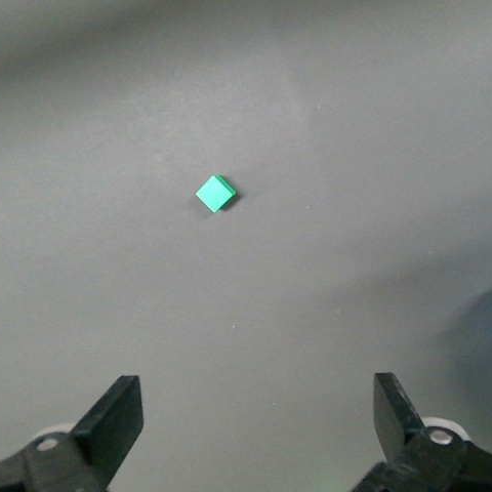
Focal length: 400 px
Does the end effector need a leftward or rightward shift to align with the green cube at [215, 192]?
left
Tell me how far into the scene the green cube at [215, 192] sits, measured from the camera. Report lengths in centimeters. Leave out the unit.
55
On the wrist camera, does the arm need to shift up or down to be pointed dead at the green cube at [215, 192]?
up
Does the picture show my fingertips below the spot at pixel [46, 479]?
no
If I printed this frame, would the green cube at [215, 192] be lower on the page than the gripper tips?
no
